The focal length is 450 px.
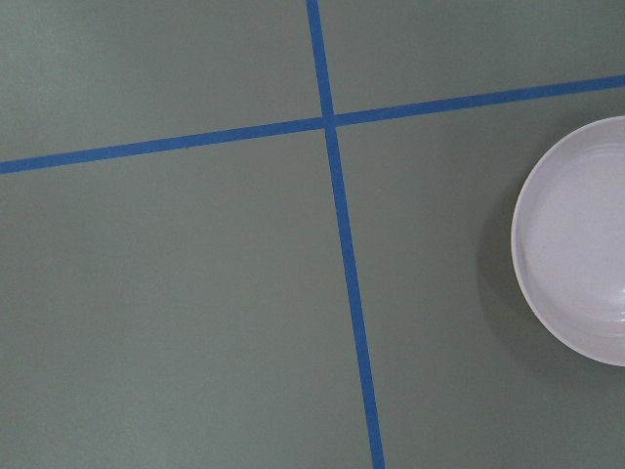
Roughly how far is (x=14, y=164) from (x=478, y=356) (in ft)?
1.399

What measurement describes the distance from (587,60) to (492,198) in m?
0.145

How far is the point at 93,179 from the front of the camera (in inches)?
15.17

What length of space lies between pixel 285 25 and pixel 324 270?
21.1 cm

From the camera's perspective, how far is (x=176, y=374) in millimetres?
384

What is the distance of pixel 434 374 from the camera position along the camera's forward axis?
0.384 meters

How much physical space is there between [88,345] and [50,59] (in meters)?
0.247

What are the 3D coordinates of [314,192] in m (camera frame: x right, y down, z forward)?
(0.002, -0.037, 0.385)

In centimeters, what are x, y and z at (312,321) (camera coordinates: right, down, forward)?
(0.0, 7.2, 38.4)

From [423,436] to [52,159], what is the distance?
1.288 ft

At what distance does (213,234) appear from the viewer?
1.262 feet

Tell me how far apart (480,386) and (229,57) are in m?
0.352

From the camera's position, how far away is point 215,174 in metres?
0.385

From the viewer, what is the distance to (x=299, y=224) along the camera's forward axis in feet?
1.263

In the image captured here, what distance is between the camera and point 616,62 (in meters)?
0.387

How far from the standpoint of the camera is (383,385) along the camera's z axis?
1.259ft

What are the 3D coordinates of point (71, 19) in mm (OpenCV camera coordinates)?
(-206, -186, 387)

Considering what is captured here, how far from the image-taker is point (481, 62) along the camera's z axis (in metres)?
0.387
